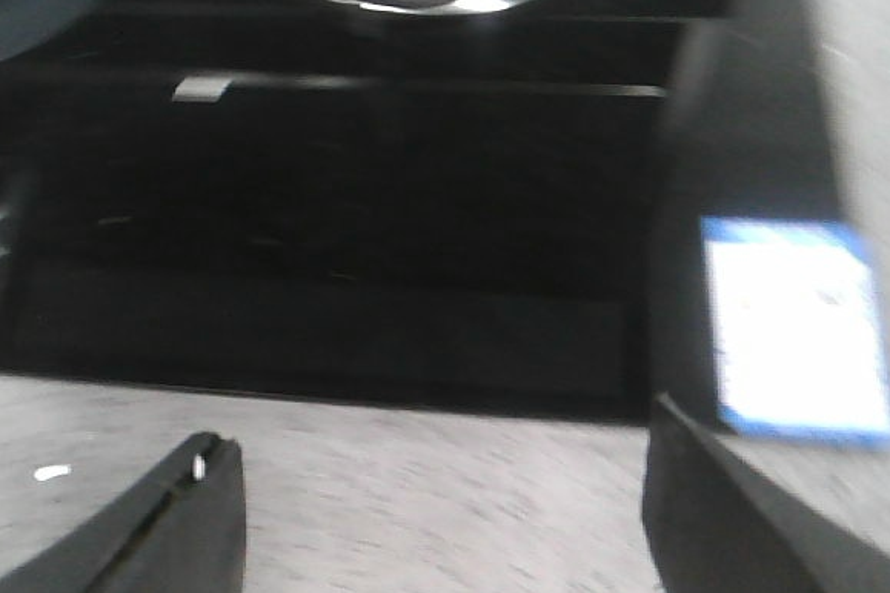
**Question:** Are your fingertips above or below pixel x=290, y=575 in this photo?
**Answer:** In the photo, the fingertips are above pixel x=290, y=575.

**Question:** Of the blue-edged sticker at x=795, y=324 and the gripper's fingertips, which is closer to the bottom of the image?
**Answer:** The gripper's fingertips are closer to the bottom edge than the blue-edged sticker at x=795, y=324.

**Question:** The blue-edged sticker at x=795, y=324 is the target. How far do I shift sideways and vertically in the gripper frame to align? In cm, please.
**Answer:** Shift 11.1 cm right and 2.7 cm down.

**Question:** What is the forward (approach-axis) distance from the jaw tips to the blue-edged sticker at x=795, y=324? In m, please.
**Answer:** 0.119 m.

